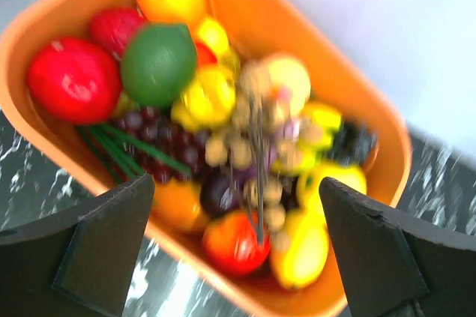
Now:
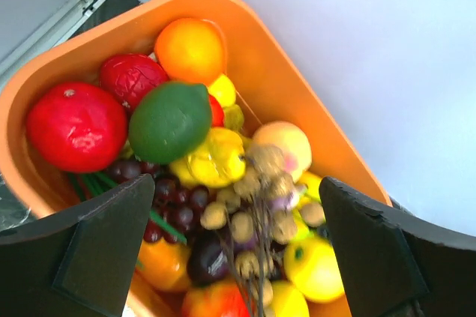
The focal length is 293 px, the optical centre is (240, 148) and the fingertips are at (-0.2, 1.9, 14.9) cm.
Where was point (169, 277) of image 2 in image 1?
[187, 217]
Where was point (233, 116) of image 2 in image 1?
[228, 59]
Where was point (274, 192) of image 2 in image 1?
[271, 119]
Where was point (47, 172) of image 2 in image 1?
[58, 128]
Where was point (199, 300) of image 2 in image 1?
[215, 232]
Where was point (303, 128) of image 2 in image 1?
[301, 60]
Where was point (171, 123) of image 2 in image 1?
[155, 61]
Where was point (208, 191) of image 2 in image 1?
[210, 131]
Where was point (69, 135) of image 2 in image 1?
[65, 87]
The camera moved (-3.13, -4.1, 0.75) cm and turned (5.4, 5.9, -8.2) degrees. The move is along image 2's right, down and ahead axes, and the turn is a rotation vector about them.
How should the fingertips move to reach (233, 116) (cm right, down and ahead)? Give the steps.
Match in image 1: (228, 59)
Lens distortion: small
Corrected for the turn = (228, 59) rotated by (-5.4, -5.9, 8.2) degrees = (209, 85)
Disparity in y = 85 − 116 = -31 px
Pixels from centre = 85 − 148 = -63 px
Depth = (focal length × move down − pixels from centre × move ahead) ÷ disparity = (293 × (-4.1) − (-63) × 0.75) ÷ (-31) = (-1201.3 − (-47.25)) ÷ (-31) = -1154.05 ÷ (-31) = 37.2 cm
Right of the camera = (x − centre x) × depth ÷ focal length = (233 − 240) × 37.2 ÷ 293 = -0.9 cm
Down from the camera = (y − centre y) × depth ÷ focal length = (116 − 148) × 37.2 ÷ 293 = -4.1 cm
Offset = (right, down, depth) − fingertips = (-0.9, -4.1, 37.2) − (-0.2, 1.9, 14.9) = (-0.7, -6.0, 22.3) cm
Between the fingers? no
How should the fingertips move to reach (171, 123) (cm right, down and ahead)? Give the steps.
Match in image 1: (155, 61)
Lens distortion: small
Corrected for the turn = (155, 61) rotated by (-5.4, -5.9, 8.2) degrees = (136, 75)
Disparity in y = 75 − 123 = -48 px
Pixels from centre = 75 − 148 = -73 px
Depth = (focal length × move down − pixels from centre × move ahead) ÷ disparity = (293 × (-4.1) − (-73) × 0.75) ÷ (-48) = (-1201.3 − (-54.75)) ÷ (-48) = -1146.55 ÷ (-48) = 23.9 cm
Right of the camera = (x − centre x) × depth ÷ focal length = (171 − 240) × 23.9 ÷ 293 = -5.6 cm
Down from the camera = (y − centre y) × depth ÷ focal length = (123 − 148) × 23.9 ÷ 293 = -2.0 cm
Offset = (right, down, depth) − fingertips = (-5.6, -2.0, 23.9) − (-0.2, 1.9, 14.9) = (-5.4, -3.9, 9.0) cm
Between the fingers? no
